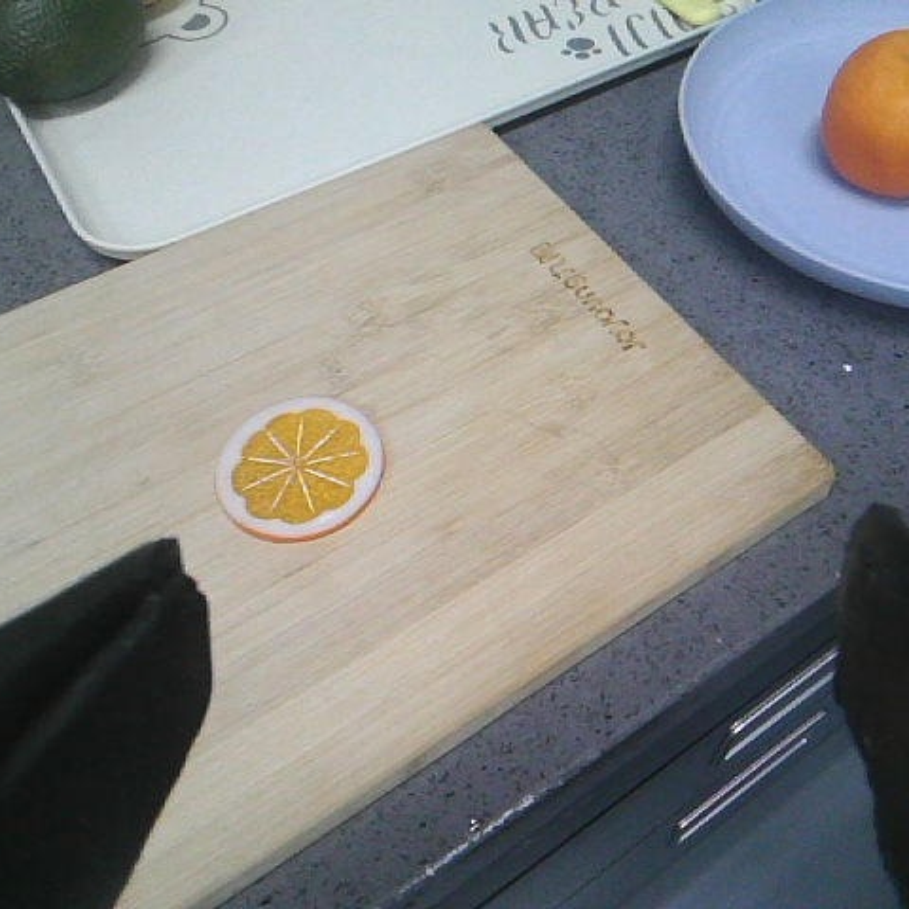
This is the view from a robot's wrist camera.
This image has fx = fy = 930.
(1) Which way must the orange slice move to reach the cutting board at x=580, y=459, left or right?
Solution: right
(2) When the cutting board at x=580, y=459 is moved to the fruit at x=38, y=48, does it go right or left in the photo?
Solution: left
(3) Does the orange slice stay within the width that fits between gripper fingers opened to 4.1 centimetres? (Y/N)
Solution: N.
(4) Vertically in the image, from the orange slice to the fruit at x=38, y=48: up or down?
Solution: up
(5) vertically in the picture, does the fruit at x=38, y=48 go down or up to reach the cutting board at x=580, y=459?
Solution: down
